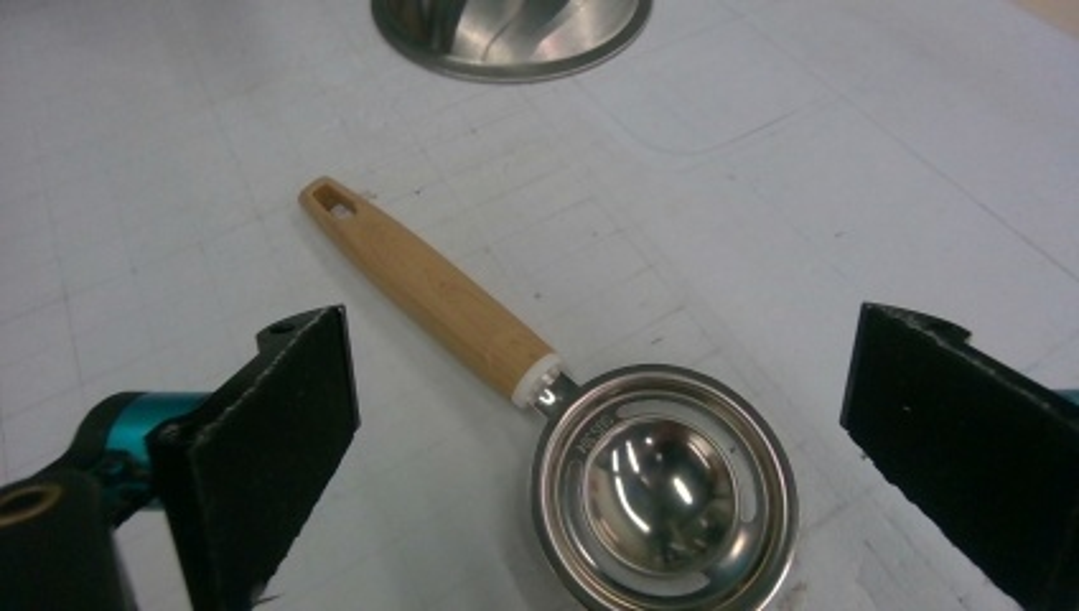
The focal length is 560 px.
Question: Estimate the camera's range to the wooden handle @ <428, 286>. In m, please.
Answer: 0.180 meters.

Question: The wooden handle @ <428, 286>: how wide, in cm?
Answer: 2.1 centimeters.

